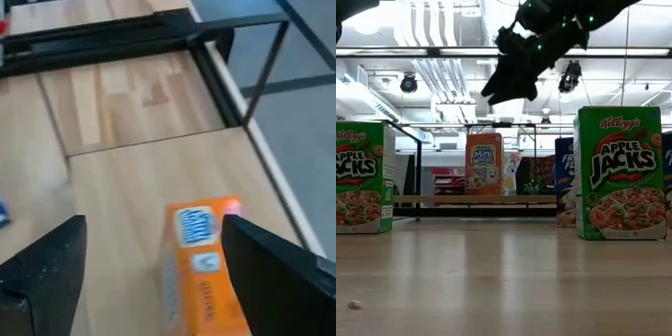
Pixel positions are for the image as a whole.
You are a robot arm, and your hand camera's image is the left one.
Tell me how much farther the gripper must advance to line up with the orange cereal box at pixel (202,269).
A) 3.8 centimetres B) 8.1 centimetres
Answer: A)
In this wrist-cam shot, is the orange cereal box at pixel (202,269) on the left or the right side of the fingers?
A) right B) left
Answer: A)
